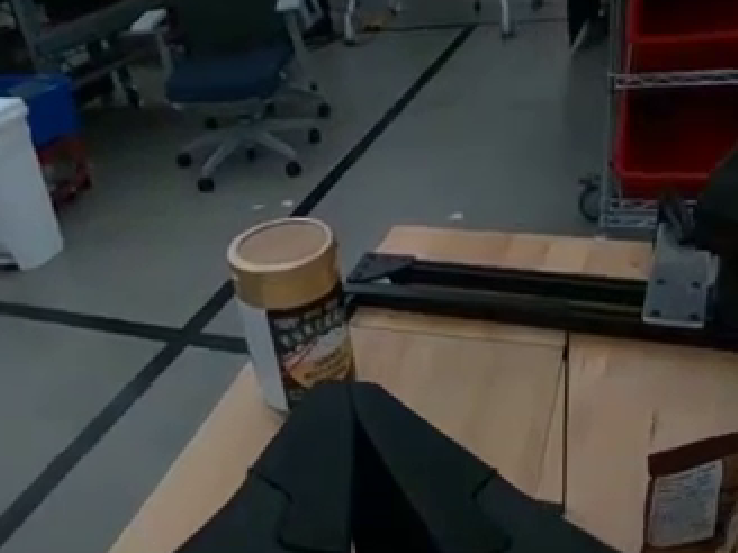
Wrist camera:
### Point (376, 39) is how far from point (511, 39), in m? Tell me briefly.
The vector from point (511, 39) to point (376, 39) has a length of 0.90 m.

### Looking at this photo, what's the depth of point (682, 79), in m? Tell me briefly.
From where the picture was taken, point (682, 79) is about 1.80 m away.

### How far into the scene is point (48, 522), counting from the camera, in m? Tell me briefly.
The depth of point (48, 522) is 1.59 m.

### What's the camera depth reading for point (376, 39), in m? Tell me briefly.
Point (376, 39) sits 4.89 m from the camera.

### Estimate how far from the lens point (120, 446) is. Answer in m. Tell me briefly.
Point (120, 446) sits 1.79 m from the camera.

